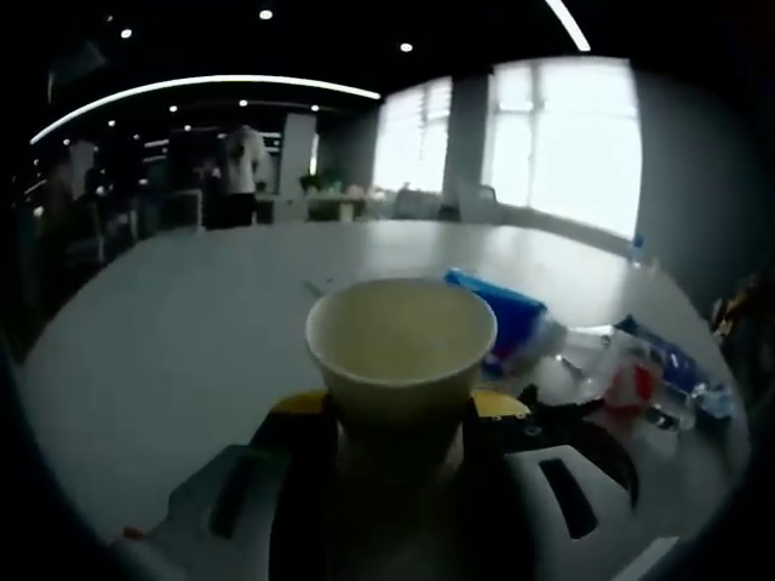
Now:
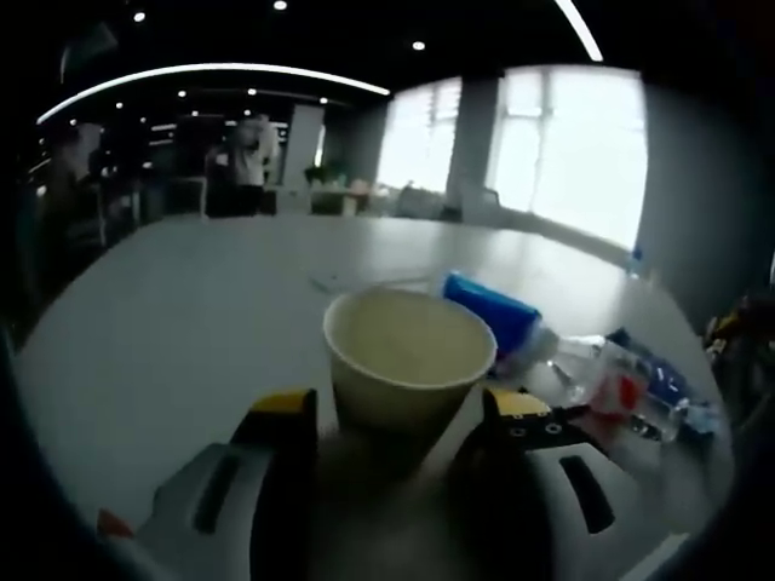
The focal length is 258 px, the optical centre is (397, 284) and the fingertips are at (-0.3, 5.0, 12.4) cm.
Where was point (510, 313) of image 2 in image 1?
[513, 306]
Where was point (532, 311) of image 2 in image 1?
[536, 304]
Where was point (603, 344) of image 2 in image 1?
[612, 333]
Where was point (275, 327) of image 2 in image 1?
[270, 334]
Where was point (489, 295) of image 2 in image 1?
[490, 290]
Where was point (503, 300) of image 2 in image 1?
[504, 294]
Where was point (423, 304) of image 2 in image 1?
[415, 288]
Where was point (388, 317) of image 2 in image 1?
[379, 308]
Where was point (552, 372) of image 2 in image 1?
[562, 366]
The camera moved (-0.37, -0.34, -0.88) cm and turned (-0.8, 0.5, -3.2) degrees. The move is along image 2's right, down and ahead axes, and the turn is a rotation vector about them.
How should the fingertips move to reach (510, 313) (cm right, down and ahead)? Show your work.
In image 1: (513, 306)
Lens distortion: small
Corrected for the turn = (513, 306) rotated by (0.8, -0.5, 3.2) degrees = (509, 309)
Parallax in y = 309 - 313 = -4 px, too small to triangulate
Depth by eye: about 22.6 cm
Right of the camera: about 10.7 cm
Down from the camera: about 2.7 cm
From the fingertips = (right, down, depth) - fingertips = (10.7, 2.7, 22.6) - (-0.3, 5.0, 12.4) = (11.0, -2.3, 10.2) cm
Between the fingers? no
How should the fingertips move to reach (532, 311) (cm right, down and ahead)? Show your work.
In image 1: (536, 304)
Lens distortion: too large to triangulate
Depth by eye: about 21.2 cm
Right of the camera: about 12.3 cm
Down from the camera: about 2.4 cm
From the fingertips = (right, down, depth) - fingertips = (12.3, 2.4, 21.2) - (-0.3, 5.0, 12.4) = (12.6, -2.6, 8.8) cm
Between the fingers? no
